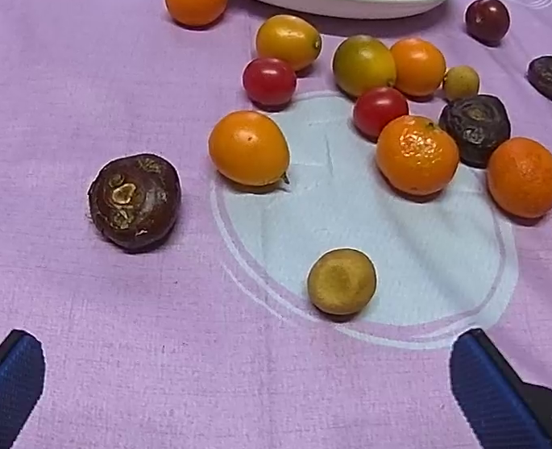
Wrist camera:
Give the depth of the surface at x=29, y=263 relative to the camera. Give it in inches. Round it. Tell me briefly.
I'd say 8 inches.

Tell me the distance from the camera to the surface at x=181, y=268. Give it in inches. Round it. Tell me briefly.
Approximately 8 inches.

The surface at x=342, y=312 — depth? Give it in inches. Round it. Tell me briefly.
Maybe 8 inches.

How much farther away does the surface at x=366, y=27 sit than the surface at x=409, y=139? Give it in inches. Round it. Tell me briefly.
Just about 5 inches.

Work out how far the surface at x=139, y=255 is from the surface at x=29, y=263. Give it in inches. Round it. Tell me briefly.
Close to 2 inches.

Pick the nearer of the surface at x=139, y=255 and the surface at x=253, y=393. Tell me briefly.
It looks like the surface at x=253, y=393 is nearer.

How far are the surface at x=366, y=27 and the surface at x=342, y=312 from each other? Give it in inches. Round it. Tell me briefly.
About 10 inches apart.

